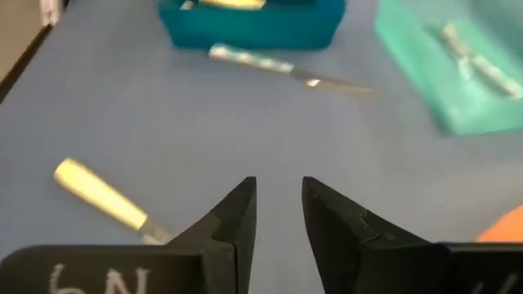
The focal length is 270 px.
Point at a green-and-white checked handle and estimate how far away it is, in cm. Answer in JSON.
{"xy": [224, 52], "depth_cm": 38.0}
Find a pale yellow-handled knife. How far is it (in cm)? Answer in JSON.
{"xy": [75, 176], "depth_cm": 25.7}
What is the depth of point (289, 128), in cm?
30.9
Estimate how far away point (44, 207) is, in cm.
24.7
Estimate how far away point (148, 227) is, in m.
0.24
